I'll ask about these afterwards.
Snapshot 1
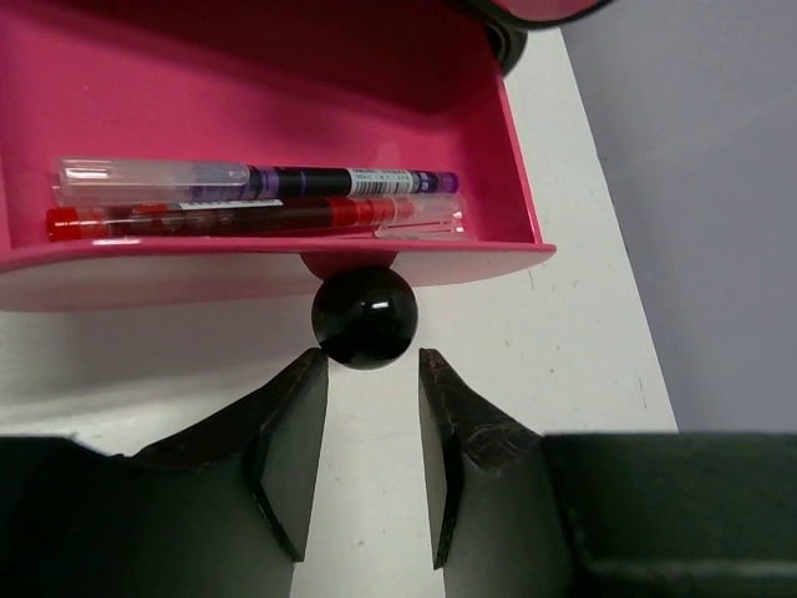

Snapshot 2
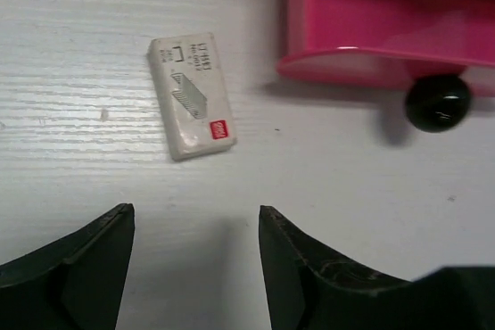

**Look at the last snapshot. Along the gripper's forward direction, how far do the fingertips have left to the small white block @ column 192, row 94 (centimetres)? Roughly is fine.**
5

